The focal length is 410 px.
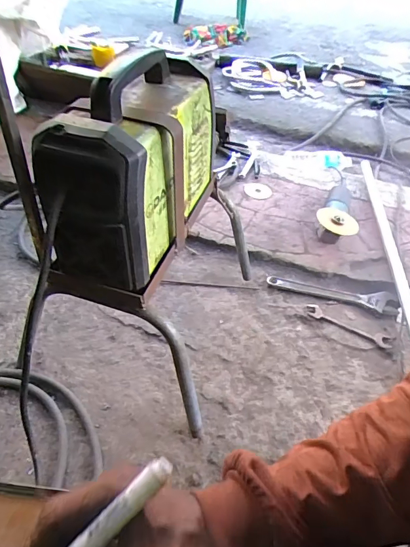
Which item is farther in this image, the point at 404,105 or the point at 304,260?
the point at 404,105

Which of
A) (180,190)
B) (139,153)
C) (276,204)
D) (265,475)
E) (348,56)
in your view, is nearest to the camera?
(265,475)

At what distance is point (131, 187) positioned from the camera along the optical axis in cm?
41.9

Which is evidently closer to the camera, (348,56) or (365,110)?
(365,110)

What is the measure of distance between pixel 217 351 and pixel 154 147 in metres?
0.43

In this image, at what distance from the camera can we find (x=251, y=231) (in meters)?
1.00

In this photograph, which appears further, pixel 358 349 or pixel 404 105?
pixel 404 105

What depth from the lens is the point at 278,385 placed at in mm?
726

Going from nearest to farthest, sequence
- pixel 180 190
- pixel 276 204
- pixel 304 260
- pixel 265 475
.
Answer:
1. pixel 265 475
2. pixel 180 190
3. pixel 304 260
4. pixel 276 204

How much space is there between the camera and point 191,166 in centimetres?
57.6

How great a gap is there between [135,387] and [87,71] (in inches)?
47.02

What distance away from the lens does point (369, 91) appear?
2.00 meters

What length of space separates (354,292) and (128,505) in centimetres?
77.0

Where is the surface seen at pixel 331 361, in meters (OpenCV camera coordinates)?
(0.240, 0.168, 0.777)

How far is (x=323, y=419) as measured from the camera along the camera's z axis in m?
0.69

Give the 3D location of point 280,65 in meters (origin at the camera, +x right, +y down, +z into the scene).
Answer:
(0.384, -1.056, 2.070)

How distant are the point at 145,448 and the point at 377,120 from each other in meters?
1.74

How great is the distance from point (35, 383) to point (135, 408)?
0.17 m

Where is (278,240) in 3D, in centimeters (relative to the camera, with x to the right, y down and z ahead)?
(17.7, -8.0, 98.7)

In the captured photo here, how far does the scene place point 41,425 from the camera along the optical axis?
0.62m

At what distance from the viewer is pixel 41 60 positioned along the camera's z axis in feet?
5.45

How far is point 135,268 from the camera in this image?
0.50m

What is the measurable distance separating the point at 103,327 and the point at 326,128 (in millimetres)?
1378
